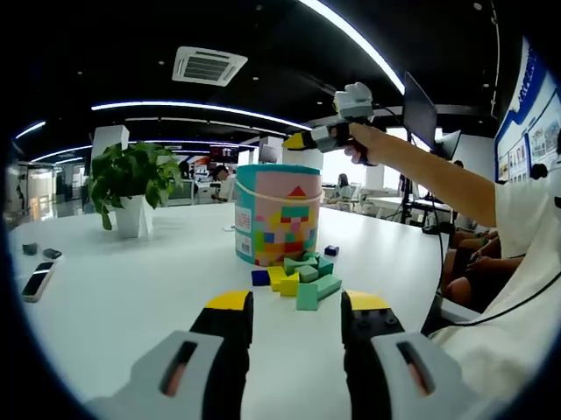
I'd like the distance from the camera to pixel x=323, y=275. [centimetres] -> 31.4 cm
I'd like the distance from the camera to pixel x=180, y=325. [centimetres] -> 16.6 cm
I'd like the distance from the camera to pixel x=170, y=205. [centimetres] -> 227.5 cm
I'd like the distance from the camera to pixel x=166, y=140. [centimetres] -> 493.3 cm
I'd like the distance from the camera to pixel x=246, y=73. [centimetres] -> 247.7 cm
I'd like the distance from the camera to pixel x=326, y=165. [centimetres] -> 560.0 cm
